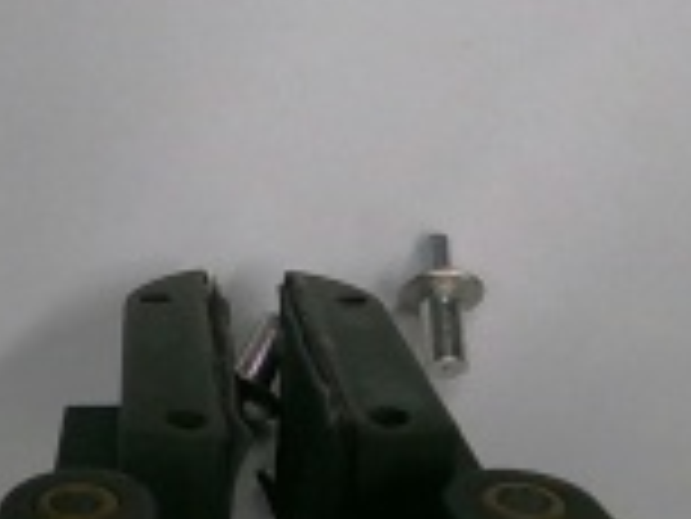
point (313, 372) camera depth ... 85 mm
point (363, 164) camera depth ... 118 mm
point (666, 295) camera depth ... 127 mm
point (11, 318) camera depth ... 105 mm
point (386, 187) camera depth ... 119 mm
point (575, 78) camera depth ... 127 mm
